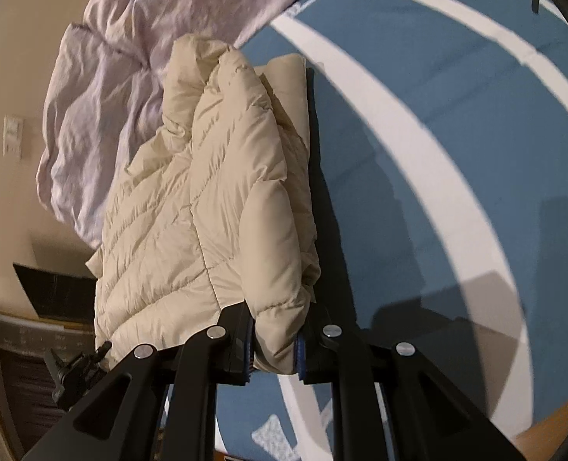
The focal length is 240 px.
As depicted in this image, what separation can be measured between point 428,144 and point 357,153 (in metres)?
0.05

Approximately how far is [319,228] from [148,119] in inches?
16.71

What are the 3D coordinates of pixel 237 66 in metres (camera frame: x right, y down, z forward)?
(-0.034, -0.126, 0.150)

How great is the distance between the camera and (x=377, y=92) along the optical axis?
0.464ft

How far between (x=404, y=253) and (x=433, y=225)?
0.072 feet

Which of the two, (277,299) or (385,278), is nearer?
(277,299)

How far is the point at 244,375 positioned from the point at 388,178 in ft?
0.41

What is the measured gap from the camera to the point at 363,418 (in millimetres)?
43

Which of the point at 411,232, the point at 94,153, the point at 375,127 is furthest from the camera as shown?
the point at 94,153

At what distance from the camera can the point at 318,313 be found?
3.64 inches

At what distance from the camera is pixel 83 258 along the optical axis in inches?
37.35

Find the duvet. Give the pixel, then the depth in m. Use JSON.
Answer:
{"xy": [119, 71], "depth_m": 0.310}

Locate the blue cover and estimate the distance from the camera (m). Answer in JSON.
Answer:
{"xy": [430, 168], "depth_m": 0.113}

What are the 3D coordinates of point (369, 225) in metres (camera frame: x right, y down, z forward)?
(0.050, -0.003, 0.135)

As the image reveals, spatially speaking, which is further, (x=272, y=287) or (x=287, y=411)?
(x=287, y=411)

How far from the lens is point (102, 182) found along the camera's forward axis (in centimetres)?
47.4

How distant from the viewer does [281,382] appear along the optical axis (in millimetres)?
151

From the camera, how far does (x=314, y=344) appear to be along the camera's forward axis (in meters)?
0.08

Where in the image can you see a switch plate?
(12,133)

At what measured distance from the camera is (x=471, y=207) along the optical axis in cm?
9.5
